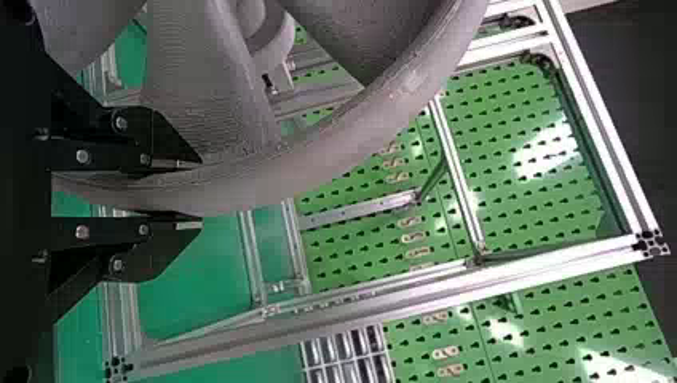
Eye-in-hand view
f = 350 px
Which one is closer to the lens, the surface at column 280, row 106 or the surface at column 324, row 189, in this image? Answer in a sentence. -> When the surface at column 280, row 106 and the surface at column 324, row 189 are compared by distance to the camera, the closer is the surface at column 280, row 106.
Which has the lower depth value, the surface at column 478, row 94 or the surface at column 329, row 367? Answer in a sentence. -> Of the surface at column 478, row 94 and the surface at column 329, row 367, the one in front from the camera's view is the surface at column 329, row 367.
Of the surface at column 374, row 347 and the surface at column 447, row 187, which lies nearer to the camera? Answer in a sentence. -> Of the two, the surface at column 374, row 347 and the surface at column 447, row 187, the one nearest the camera is the surface at column 374, row 347.
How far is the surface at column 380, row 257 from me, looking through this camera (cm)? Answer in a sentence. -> From the viewpoint of this photo, the surface at column 380, row 257 is 108.2cm away.
